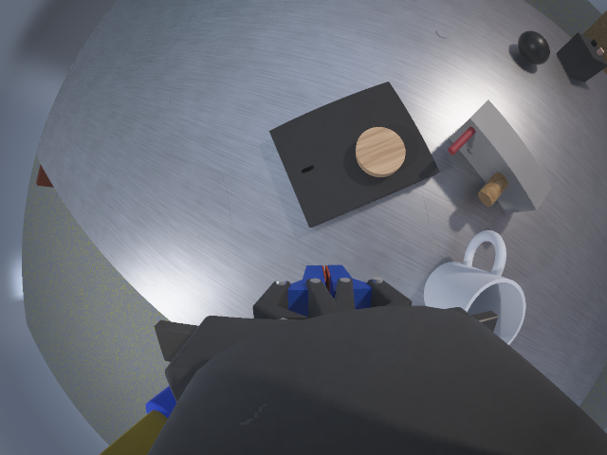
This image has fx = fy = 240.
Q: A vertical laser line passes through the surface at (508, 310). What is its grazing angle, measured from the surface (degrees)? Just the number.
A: 0
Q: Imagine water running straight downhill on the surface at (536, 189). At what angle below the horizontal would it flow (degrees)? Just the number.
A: 0
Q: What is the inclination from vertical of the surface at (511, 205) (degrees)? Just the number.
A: 0
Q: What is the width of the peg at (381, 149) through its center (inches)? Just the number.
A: 1.9
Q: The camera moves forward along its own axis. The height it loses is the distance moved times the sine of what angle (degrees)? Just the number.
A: 79
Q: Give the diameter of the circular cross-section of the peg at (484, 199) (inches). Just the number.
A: 0.8
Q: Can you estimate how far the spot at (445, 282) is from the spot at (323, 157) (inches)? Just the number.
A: 6.7
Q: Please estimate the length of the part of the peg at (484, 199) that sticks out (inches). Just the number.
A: 1.3
